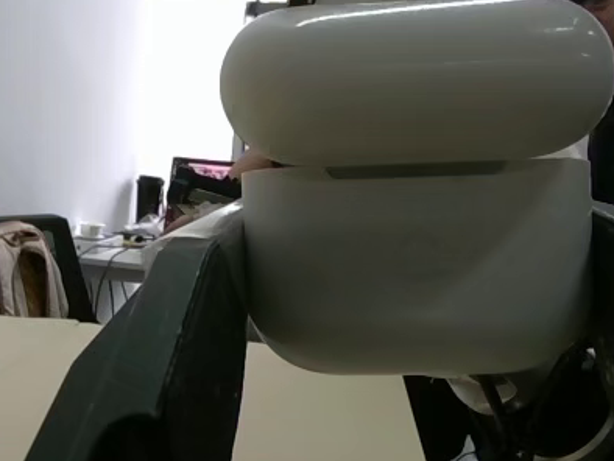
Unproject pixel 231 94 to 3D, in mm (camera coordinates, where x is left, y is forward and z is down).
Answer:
(10, 81, -18)

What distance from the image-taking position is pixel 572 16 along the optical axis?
0.08m

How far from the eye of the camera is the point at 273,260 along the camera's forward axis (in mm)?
92

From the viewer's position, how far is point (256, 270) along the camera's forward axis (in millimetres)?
94

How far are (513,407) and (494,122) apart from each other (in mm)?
226

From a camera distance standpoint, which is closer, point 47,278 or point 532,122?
point 532,122

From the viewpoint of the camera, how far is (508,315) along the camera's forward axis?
0.08 meters

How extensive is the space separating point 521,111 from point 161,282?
5.0 cm

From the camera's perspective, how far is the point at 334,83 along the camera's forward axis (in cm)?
7.7

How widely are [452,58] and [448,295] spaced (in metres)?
0.03

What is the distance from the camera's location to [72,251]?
1.35 m

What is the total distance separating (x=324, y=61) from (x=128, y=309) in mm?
38

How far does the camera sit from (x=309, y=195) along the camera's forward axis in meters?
0.09

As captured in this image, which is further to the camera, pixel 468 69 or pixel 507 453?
pixel 507 453

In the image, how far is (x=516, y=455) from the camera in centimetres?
27.6

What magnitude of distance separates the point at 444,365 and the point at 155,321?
0.138 ft

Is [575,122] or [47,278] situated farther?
[47,278]

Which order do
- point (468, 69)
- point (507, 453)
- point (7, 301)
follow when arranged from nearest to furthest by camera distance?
point (468, 69)
point (507, 453)
point (7, 301)

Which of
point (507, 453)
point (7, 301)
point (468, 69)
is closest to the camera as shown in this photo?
point (468, 69)

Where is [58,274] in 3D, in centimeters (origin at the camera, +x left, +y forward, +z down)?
(48.5, 123.6, 8.6)

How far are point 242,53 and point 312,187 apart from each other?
2.1 centimetres

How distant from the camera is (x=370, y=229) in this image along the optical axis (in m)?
0.09

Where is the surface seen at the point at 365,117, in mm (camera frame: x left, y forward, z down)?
(-7, 78, -14)
